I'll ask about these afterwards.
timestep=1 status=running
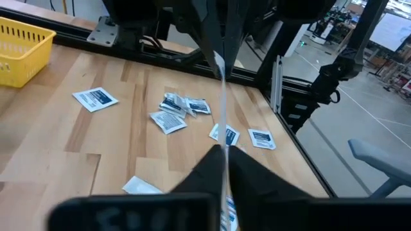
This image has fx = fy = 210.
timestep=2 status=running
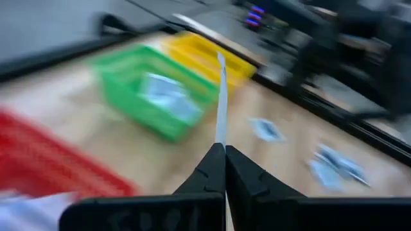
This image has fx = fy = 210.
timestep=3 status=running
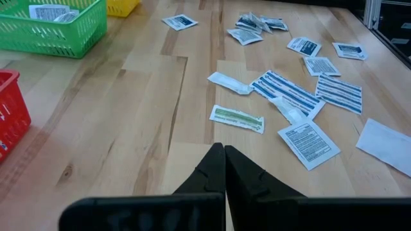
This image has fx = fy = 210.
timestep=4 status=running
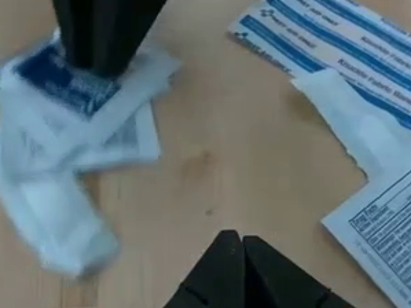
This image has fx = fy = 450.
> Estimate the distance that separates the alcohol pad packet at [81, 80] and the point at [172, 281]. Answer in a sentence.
The straight-line distance between the alcohol pad packet at [81, 80] and the point at [172, 281] is 8.1 cm.
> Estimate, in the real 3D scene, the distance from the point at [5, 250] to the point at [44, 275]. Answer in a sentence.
The straight-line distance between the point at [5, 250] and the point at [44, 275] is 1.4 cm.
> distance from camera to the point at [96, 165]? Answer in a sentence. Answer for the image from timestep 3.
The point at [96, 165] has a depth from the camera of 18.6 cm.
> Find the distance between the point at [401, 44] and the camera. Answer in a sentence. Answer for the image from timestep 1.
The range from the camera to the point at [401, 44] is 360.2 cm.
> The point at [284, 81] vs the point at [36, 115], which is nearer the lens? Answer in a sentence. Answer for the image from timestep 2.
Of the point at [284, 81] and the point at [36, 115], the shallower in depth is the point at [36, 115].
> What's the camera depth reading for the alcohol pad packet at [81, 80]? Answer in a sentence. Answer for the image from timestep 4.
In camera coordinates, the alcohol pad packet at [81, 80] has a depth of 16.2 cm.
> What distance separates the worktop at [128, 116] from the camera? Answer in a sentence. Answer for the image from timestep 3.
Seen from the camera, the worktop at [128, 116] lies at a depth of 22.8 cm.
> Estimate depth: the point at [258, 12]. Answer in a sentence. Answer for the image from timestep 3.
Looking through the camera, the point at [258, 12] is about 44.9 cm away.
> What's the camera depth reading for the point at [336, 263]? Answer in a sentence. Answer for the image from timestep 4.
The distance between the lens and the point at [336, 263] is 13.1 cm.
